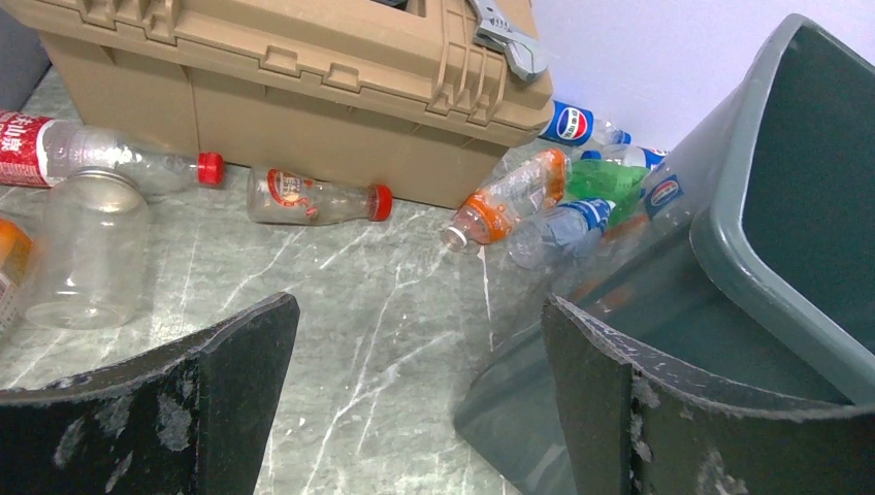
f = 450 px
Question: If the gripper moves 6 in in the direction it points, is it still short of the tan toolbox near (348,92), or not? Reply YES or NO.
Answer: YES

Question: How far laterally do the gripper fingers have to travel to be aligned with the tan toolbox in inches?
Answer: 2.8 in to the left

